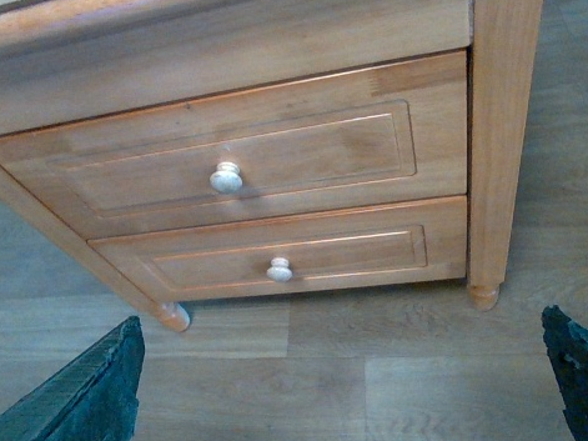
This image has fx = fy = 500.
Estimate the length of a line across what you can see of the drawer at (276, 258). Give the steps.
Physical span ~ 37.0 cm
Endpoints: (127, 276), (465, 236)
Span in pixels = sqrt((465 - 127)**2 + (276 - 236)**2) = 340 px
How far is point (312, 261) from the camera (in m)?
0.521
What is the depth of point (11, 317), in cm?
82.8
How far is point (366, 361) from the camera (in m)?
0.621
